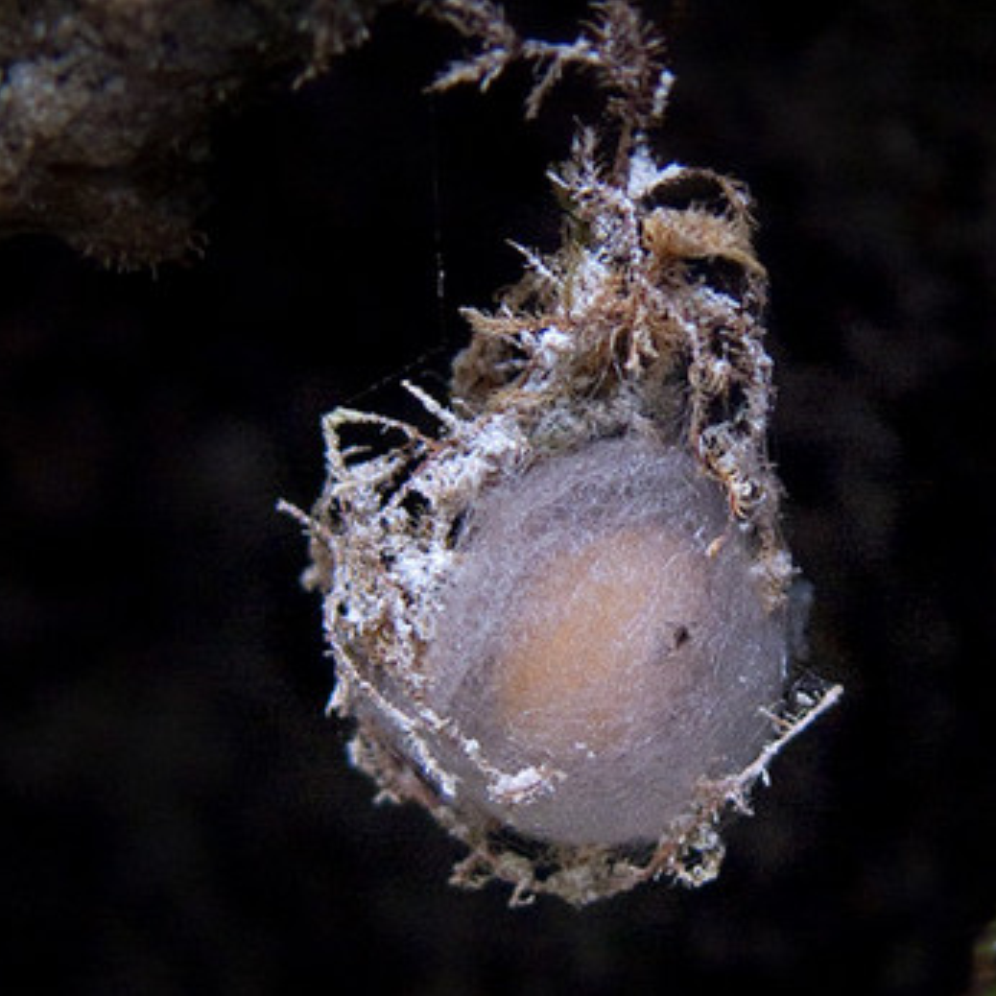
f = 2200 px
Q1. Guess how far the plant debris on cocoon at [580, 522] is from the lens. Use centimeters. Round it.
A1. 4 cm

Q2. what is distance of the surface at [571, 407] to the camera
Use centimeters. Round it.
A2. 5 cm

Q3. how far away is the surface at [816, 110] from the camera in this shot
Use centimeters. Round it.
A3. 5 cm

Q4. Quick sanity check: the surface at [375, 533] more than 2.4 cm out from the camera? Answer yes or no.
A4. yes

